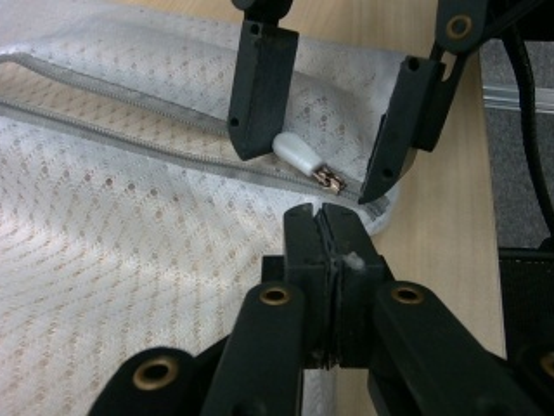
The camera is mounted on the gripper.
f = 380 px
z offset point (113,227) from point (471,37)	3 centimeters
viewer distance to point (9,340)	11 centimeters
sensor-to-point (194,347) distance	11 centimeters
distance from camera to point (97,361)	10 centimeters
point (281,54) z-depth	13 centimeters
